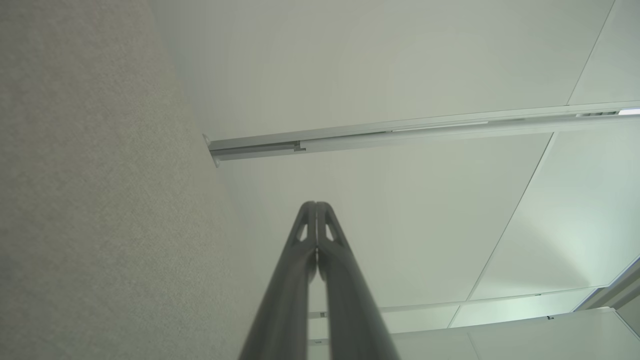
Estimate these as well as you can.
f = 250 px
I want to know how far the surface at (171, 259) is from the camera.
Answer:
Roughly 0.248m from the viewpoint.
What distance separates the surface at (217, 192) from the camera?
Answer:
Looks like 0.393m.
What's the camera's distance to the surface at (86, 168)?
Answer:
Roughly 0.164m.
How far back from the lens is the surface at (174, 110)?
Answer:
Somewhere near 0.294m.
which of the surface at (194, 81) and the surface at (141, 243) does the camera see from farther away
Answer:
Farther: the surface at (194, 81)
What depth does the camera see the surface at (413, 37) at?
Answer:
It's roughly 0.547m from the lens.
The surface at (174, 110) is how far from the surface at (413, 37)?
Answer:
They're about 0.527m apart.
